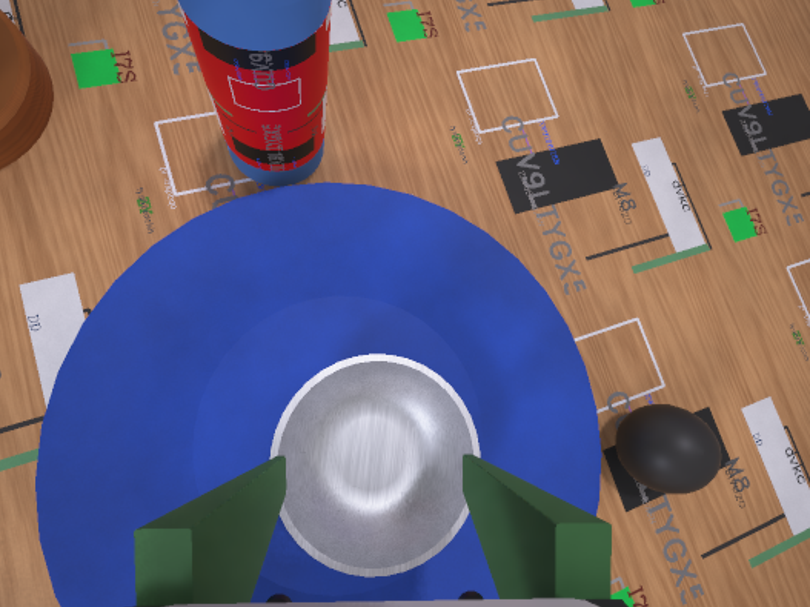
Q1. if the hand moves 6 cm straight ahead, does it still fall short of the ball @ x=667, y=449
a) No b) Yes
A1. a) No

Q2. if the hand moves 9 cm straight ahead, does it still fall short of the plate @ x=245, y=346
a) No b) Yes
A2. a) No

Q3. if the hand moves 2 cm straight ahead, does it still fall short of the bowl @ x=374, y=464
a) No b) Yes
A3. b) Yes

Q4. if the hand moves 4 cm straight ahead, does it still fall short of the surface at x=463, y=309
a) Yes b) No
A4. a) Yes

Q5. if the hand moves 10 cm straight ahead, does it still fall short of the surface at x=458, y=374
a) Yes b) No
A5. b) No

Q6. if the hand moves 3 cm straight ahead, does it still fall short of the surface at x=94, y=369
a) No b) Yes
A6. a) No

